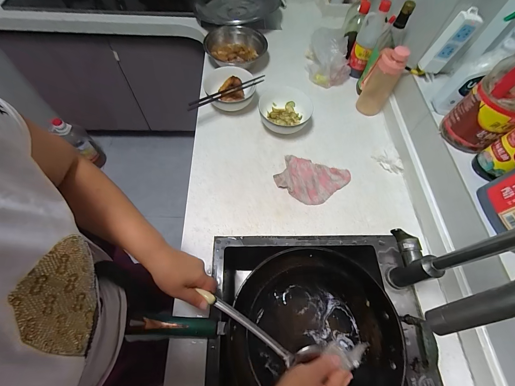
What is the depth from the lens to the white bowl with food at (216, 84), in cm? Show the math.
Edges: (203, 89), (255, 89)
Actual span across the view ≈ 15.5 cm
Apparent span = 255 - 203 = 52 px
Focal length ≈ 250 px
Distance from the camera = focal length × actual span / apparent span = 250 × 15.5 / 52 = 74.5 cm
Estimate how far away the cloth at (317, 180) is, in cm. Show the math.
Edges: (273, 176), (350, 179)
Actual span across the view ≈ 19.9 cm
Apparent span = √((350 - 273)² + (179 - 176)²) = 77 px
Distance from the camera = focal length × actual span / apparent span = 250 × 19.9 / 77 = 64.6 cm
